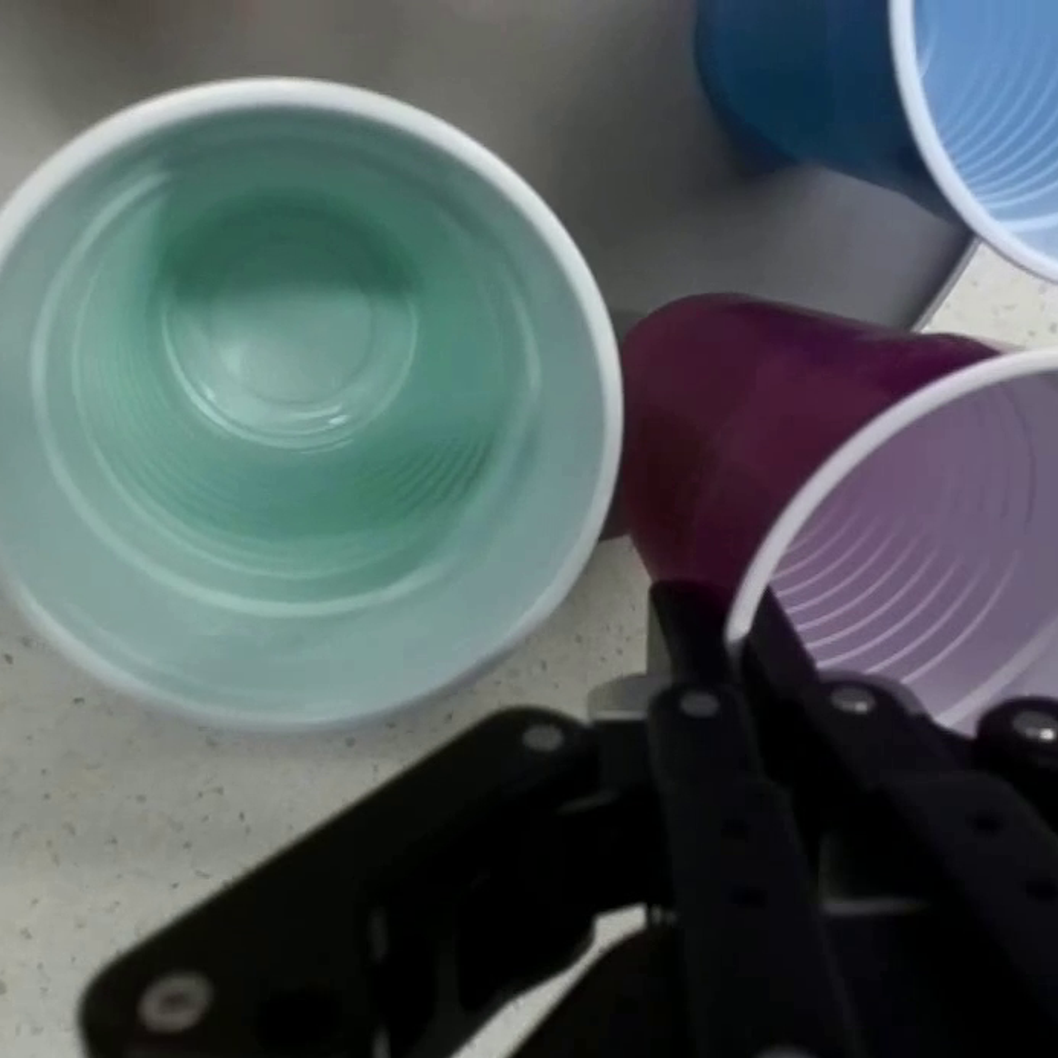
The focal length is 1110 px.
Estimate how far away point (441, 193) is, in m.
0.17
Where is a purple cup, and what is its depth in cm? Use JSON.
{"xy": [985, 501], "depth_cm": 20.9}
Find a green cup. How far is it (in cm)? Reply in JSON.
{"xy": [287, 391], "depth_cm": 26.8}
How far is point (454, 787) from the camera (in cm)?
11.1
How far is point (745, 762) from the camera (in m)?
0.11
